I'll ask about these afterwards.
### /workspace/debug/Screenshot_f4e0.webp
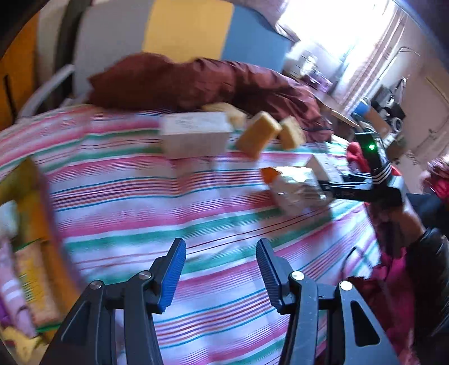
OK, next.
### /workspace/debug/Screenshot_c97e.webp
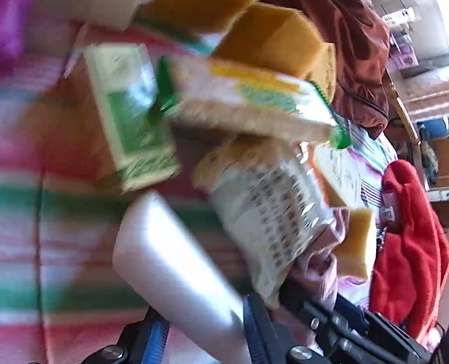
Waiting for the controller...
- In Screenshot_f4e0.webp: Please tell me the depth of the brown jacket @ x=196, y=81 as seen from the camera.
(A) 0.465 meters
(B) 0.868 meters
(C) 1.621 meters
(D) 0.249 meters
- D
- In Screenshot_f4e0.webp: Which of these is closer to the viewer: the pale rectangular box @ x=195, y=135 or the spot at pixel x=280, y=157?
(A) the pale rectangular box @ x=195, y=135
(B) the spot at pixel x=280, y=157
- A
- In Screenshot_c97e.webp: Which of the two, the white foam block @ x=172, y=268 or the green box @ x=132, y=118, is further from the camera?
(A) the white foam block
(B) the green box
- B
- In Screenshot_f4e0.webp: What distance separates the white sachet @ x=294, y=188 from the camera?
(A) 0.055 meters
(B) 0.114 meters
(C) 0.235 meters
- C
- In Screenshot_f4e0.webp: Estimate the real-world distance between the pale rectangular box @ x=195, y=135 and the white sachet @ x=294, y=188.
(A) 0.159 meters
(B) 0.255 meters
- A
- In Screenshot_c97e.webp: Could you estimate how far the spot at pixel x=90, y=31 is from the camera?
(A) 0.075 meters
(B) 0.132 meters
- B
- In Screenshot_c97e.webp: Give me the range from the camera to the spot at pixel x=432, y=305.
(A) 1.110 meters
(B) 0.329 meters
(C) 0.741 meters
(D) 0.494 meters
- B
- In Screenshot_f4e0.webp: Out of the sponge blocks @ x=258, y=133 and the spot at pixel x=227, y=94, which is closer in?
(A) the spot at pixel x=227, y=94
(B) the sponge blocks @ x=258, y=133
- B
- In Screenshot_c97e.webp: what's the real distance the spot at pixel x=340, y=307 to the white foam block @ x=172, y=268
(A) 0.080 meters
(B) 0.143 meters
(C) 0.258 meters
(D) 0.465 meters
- B
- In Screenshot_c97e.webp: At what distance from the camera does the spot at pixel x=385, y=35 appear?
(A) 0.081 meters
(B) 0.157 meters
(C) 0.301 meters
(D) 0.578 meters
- C
